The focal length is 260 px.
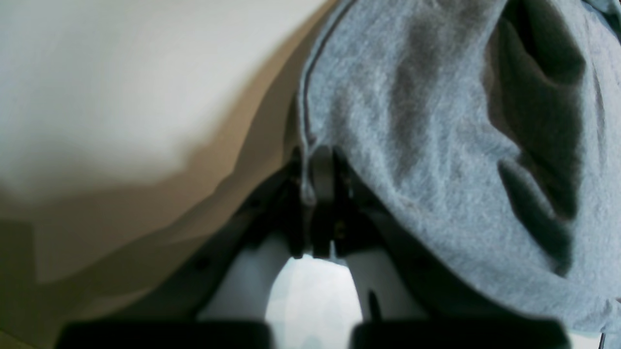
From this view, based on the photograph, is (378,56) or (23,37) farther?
(378,56)

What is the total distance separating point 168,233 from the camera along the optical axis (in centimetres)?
10.1

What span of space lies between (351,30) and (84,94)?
4.47 inches

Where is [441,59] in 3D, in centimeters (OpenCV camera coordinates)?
(7.0, -6.6, 14.6)

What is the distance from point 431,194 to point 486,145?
0.180ft

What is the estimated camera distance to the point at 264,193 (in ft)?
0.292

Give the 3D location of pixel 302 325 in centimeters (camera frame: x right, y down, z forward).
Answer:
(-0.6, 6.8, 12.0)

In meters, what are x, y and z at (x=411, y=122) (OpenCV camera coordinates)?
(0.050, -0.029, 0.138)

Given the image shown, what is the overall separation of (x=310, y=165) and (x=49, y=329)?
10.7 centimetres

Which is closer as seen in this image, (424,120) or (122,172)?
(122,172)

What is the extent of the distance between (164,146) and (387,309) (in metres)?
0.095

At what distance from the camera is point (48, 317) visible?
88mm

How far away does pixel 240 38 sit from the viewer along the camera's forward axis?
11.3 centimetres

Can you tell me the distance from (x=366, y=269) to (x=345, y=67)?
93mm

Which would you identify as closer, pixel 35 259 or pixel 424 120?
pixel 35 259

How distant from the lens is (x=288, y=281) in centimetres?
11.9

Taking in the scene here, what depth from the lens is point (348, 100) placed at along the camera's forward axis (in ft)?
0.416

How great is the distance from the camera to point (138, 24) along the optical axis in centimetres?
9.9

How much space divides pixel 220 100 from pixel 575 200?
0.223m

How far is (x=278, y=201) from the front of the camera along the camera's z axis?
0.087 meters

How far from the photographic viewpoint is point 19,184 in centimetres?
8.5
